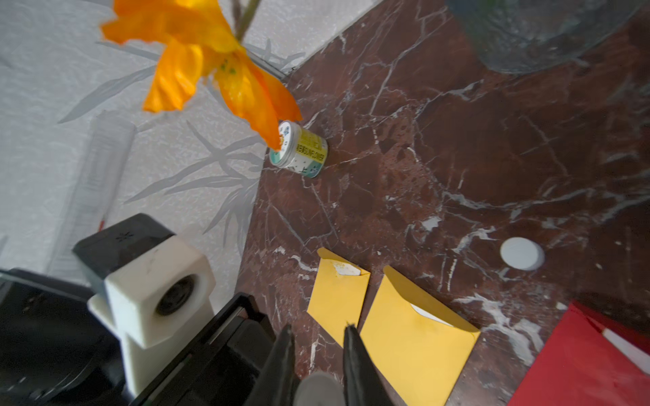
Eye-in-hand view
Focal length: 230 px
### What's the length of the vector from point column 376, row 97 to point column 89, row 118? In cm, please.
63.7 cm

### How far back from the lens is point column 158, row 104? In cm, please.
7.9 cm

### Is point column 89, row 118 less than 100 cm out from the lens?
yes

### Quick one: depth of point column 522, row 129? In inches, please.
8.5 in

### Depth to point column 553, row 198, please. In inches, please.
7.5 in

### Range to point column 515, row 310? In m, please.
0.194 m

